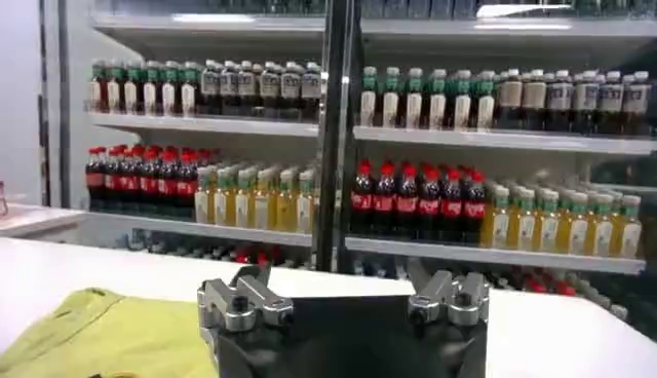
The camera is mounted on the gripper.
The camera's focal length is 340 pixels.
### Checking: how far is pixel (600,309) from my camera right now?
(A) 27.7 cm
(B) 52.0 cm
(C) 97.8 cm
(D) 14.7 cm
(B)

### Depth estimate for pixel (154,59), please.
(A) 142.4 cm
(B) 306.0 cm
(A)

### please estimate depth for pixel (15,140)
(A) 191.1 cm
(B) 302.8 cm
(A)

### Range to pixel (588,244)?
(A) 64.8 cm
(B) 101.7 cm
(B)

